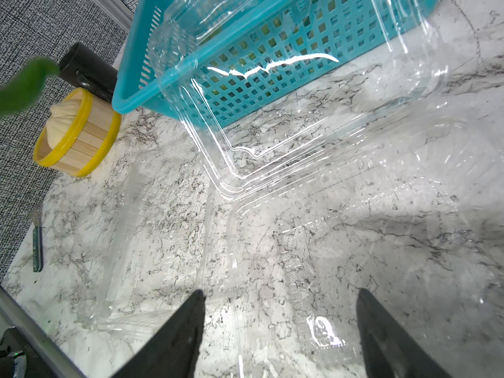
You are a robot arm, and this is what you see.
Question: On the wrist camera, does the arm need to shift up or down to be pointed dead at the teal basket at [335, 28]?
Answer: up

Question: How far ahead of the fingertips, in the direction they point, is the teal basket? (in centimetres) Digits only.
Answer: 17.3

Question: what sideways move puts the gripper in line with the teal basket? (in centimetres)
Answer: right: 5.0

